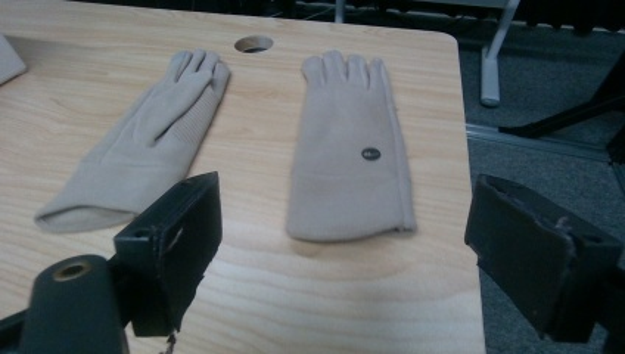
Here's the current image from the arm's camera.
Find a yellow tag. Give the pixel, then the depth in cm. I don't see the yellow tag anywhere in the frame.
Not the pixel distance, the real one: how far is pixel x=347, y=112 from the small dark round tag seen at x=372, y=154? That's roughly 5.2 centimeters.
